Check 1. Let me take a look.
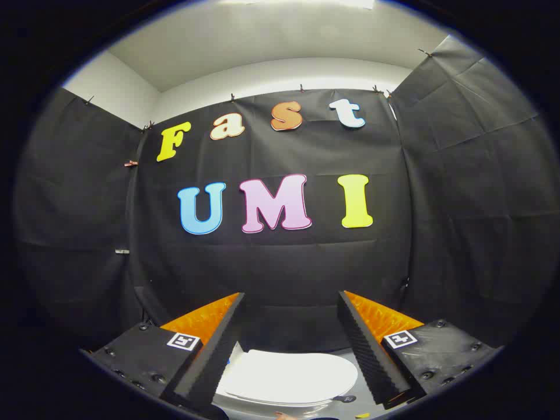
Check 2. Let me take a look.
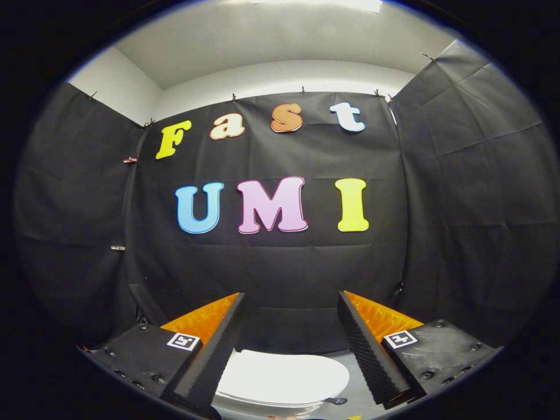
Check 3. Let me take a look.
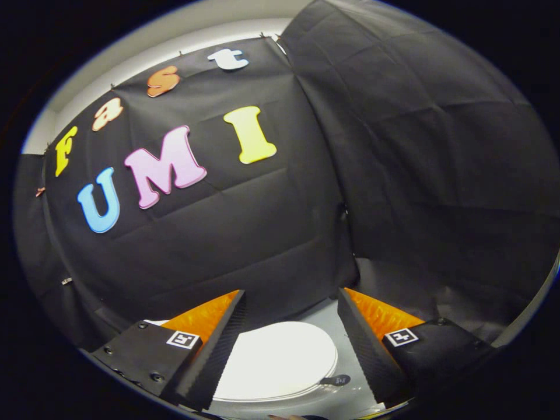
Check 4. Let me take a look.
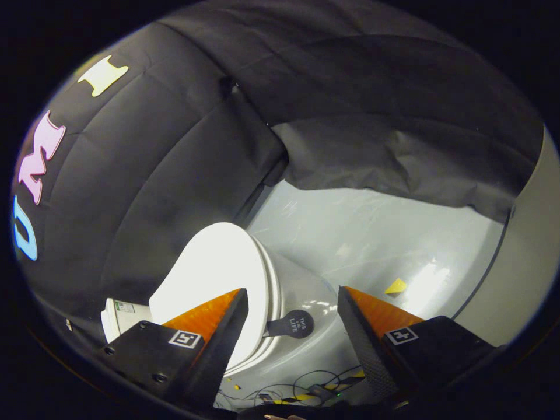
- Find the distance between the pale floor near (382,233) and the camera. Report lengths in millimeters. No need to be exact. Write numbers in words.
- four hundred eighty-five millimetres
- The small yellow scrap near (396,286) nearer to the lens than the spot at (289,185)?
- yep
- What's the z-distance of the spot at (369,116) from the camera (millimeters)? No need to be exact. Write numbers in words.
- four hundred eighty-two millimetres
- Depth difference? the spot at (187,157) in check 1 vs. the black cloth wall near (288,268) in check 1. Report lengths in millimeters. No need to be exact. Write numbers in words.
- two hundred seventy-four millimetres
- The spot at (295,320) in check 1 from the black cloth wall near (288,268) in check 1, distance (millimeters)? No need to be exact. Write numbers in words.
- three hundred thirty millimetres
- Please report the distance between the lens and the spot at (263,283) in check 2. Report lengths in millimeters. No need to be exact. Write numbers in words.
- eight hundred eighty-one millimetres
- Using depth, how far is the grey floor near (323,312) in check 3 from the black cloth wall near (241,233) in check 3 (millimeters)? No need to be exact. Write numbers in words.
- six hundred ninety-one millimetres
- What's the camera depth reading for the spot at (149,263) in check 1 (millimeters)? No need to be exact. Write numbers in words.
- one thousand twenty-four millimetres
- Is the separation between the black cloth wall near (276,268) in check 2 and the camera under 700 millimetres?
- nope
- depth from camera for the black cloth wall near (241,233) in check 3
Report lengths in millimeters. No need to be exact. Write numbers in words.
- seven hundred sixty-eight millimetres
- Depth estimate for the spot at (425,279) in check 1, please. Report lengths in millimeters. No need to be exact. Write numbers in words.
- seven hundred eleven millimetres
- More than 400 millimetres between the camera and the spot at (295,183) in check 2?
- yep
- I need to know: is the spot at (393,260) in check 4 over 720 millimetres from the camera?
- nope
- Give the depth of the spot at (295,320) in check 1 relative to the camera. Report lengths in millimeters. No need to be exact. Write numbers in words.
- eight hundred twenty-three millimetres
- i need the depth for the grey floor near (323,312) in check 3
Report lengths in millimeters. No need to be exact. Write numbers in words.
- nine hundred eleven millimetres
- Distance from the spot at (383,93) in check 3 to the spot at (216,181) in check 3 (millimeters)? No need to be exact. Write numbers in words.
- seven hundred fifty-nine millimetres
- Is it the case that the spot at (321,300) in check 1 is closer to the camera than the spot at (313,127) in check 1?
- yep
